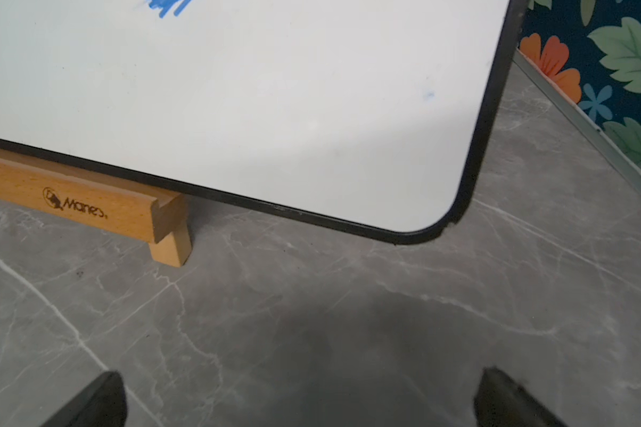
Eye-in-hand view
Q: With respect to the wooden easel at (x=123, y=206), does a rightward slide of the gripper in the camera image move it away from it or toward it?
A: Away from it
Q: If a marble started at the wooden easel at (x=123, y=206) and rolled straight toward the left edge of the photo, would it cross the photo's centre line?
A: No
